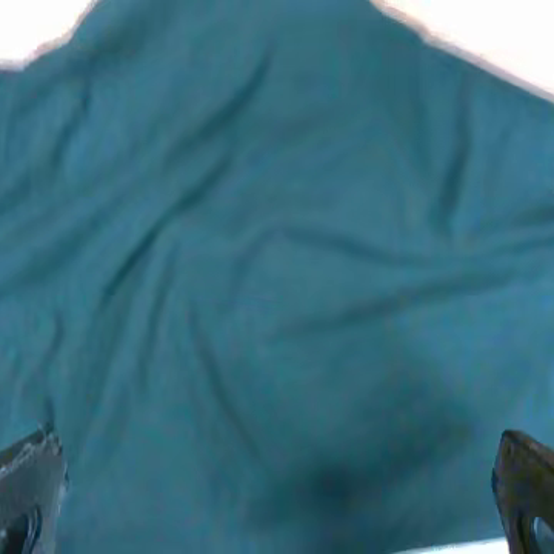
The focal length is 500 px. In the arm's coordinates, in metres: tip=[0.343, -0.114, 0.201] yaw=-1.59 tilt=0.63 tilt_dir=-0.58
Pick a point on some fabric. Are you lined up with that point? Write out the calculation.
Fabric: pixel (240, 245)
Spot straight below the gripper: (149, 357)
Offset right in the picture ≈ 0.055 m
Offset up in the picture ≈ 0.070 m
Picture right, in the arm's axes = (cos(yaw), sin(yaw)) = (cos(-1.59), sin(-1.59)) = (-0.019, -1.000)
Picture up, in the arm's axes = (-sin(yaw), cos(yaw)) = (1.000, -0.019)
Move = offset right × picture right + offset up × picture up = 0.055 × (-0.019, -1.000) + 0.070 × (1.000, -0.019) = (0.069, -0.056) m
New position = tip + move = (0.343, -0.114) + (0.069, -0.056) = (0.412, -0.170) m
Length of the move = √(0.069² + (-0.056)²) = 0.089 m
Lined up (within 0.02 m)? 0.089 ≥ 0.02, so no
